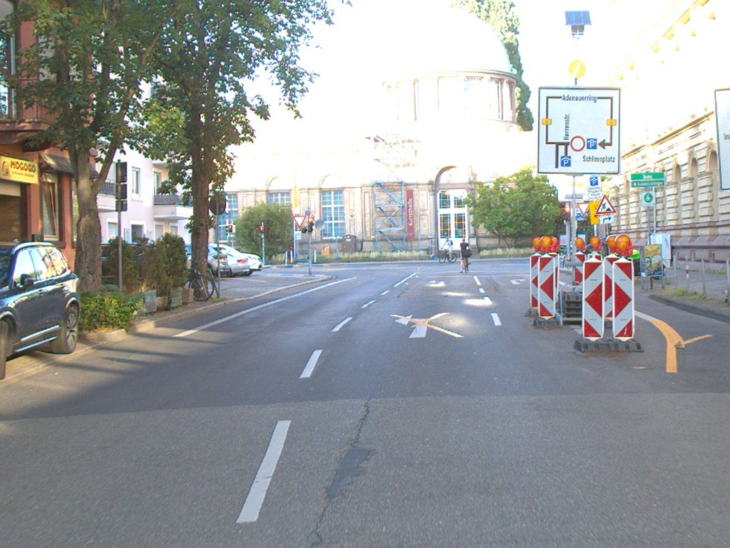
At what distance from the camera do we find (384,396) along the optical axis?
9.85 meters

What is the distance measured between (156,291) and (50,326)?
805cm

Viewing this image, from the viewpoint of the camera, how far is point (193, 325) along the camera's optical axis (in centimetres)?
2151

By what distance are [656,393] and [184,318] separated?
16.0 meters

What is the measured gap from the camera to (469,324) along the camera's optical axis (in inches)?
699

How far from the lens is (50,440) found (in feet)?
28.2

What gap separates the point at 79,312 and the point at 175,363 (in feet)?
12.8

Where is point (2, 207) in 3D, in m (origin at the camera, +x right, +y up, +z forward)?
(-9.06, 1.61, 25.41)

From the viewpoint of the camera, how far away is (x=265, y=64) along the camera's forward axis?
27.4 m

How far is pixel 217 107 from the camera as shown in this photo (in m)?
26.3

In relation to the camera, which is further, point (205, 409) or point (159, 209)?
point (159, 209)

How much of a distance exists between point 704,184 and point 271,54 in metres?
17.9

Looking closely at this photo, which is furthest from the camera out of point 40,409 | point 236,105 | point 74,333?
point 236,105

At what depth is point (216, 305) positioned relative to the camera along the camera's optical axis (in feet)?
91.3

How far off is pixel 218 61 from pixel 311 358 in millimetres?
15064

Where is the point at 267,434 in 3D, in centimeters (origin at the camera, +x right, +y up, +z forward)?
(-79, -124, 813)

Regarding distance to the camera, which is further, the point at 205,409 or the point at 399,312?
the point at 399,312

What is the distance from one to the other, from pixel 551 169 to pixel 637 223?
3295 centimetres

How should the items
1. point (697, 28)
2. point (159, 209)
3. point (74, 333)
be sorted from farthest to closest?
point (159, 209) > point (697, 28) > point (74, 333)

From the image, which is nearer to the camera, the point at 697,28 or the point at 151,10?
the point at 151,10

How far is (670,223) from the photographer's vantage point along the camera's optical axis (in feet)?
141

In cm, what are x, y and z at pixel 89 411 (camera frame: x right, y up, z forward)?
(-273, -129, 1007)

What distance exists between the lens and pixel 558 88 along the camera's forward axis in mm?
18215
